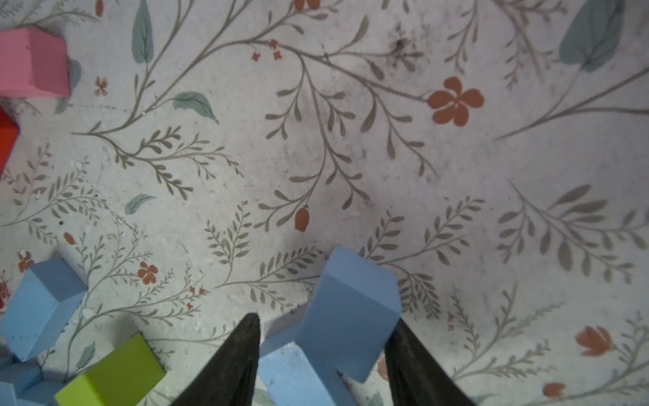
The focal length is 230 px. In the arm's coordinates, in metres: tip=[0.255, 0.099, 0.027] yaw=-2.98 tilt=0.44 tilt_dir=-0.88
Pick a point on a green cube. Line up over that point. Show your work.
Green cube: at (112, 373)
Spot straight below the gripper: (323, 328)
Error right in the picture: about -0.117 m
Error up in the picture: about -0.040 m
Picture right, in the arm's axes = (cos(yaw), sin(yaw)) = (cos(-2.98), sin(-2.98)) = (-0.987, -0.161)
Picture up, in the arm's axes = (-sin(yaw), cos(yaw)) = (0.161, -0.987)
Move = error right * picture right + error up * picture up = -0.117 * (-0.987, -0.161) + (-0.040) * (0.161, -0.987) = (0.109, 0.058) m
New position = tip + move = (0.255, 0.099) + (0.109, 0.058) = (0.364, 0.157) m
Length of the move = sqrt(0.109^2 + 0.058^2) = 0.123 m
Lined up before the move (within 0.02 m)? 0.123 >= 0.02, so no
